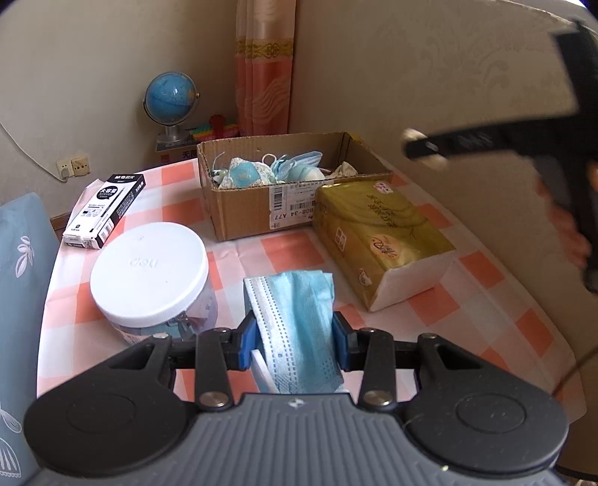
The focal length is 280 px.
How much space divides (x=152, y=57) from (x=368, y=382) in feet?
4.134

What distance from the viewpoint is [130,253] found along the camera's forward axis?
0.632 feet

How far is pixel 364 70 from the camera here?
49.1 centimetres

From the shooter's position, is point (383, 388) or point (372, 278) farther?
point (372, 278)

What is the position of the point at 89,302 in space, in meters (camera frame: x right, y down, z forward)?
(-0.218, 0.054, 0.231)

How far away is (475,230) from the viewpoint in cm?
36.5

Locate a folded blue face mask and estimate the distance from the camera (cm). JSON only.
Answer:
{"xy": [295, 321], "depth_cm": 13.0}

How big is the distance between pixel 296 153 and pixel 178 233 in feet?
0.821

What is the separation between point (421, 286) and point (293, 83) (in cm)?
79.5

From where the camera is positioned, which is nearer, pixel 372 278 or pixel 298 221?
pixel 372 278

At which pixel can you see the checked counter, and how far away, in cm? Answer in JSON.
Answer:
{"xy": [486, 299], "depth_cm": 26.9}

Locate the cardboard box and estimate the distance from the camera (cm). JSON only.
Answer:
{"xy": [243, 209], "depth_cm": 28.3}

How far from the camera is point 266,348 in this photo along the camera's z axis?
0.397 ft

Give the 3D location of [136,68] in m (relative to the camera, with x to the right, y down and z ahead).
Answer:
(-0.648, -0.742, 0.808)

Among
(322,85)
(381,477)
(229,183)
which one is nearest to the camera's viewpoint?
(381,477)

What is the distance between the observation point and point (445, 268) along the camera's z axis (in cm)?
25.8

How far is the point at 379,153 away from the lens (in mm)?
533

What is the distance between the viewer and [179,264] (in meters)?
0.191

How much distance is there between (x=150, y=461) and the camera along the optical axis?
0.036m

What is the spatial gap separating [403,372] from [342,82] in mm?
623
